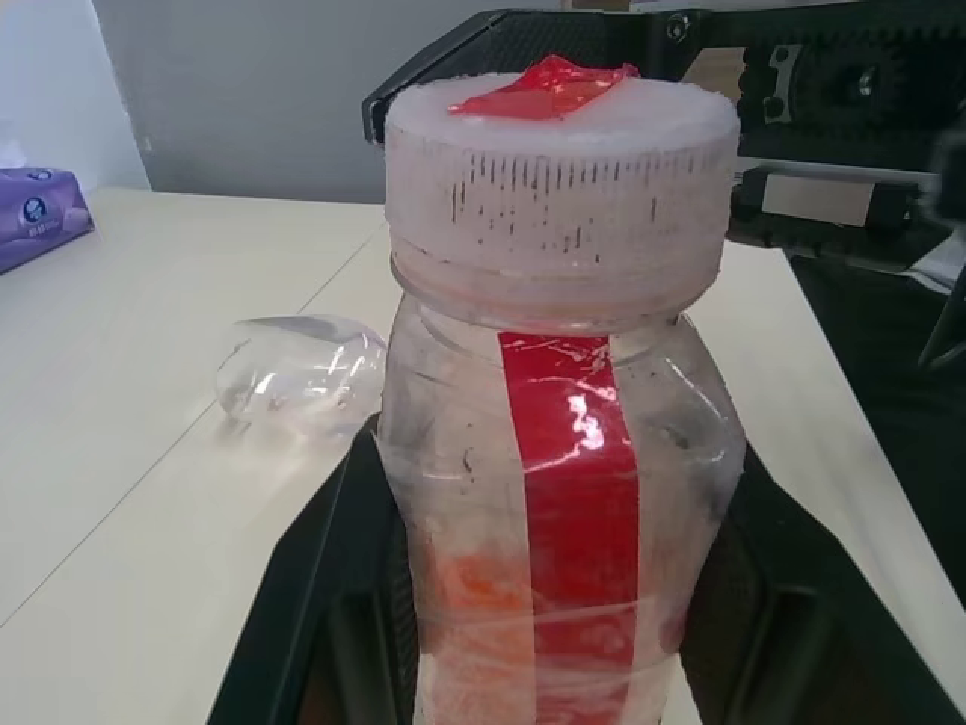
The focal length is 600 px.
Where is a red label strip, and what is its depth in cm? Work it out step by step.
Location: (565, 407)
Edge pixels: (528, 531), (639, 520)
Size in pixels = sqrt((639 - 528)^2 + (531 - 520)^2) = 112 px
Real size ≈ 1.1 cm
Depth = focal length * real size / size in pixels = 600 * 1.1 / 112 = 5.9 cm
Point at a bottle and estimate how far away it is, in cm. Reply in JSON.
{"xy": [562, 438], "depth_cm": 5.8}
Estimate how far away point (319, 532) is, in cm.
6.4
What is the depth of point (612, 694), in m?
0.072
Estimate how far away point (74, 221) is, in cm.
56.5
